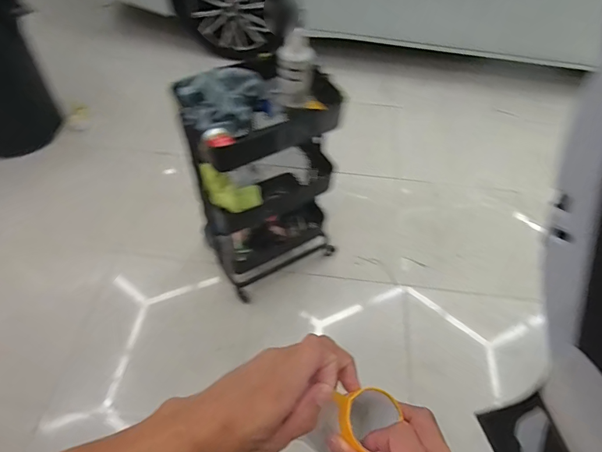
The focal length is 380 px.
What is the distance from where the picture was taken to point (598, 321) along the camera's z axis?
0.47 m

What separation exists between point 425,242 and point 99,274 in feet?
5.60

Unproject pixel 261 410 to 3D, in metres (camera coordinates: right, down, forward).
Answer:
(-0.026, 0.122, 0.253)

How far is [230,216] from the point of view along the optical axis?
5.195 feet

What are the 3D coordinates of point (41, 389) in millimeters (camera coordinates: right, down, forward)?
(-1187, 749, 1749)

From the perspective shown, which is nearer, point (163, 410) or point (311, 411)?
point (311, 411)

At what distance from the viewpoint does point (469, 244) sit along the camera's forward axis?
6.320 feet

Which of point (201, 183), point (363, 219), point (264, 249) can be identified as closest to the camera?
point (201, 183)

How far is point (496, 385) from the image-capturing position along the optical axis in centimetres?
172.9

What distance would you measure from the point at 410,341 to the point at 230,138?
1069mm

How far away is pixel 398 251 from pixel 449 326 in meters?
0.50

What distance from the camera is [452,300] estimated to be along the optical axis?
1.93 m

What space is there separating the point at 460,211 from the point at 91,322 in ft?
6.11

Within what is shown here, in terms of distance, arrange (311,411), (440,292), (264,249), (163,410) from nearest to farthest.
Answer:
(311,411) < (163,410) < (264,249) < (440,292)

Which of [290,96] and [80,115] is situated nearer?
[290,96]

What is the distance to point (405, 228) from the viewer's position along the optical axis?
2.12 metres

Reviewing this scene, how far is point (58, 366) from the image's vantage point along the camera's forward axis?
1.78 metres

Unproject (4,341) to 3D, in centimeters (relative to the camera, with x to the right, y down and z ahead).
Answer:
(-124.8, 48.6, 161.0)

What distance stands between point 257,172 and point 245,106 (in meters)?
0.37

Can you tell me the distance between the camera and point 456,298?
1.92 meters

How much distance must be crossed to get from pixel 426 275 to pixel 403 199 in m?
0.43

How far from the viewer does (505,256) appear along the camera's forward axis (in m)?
1.84
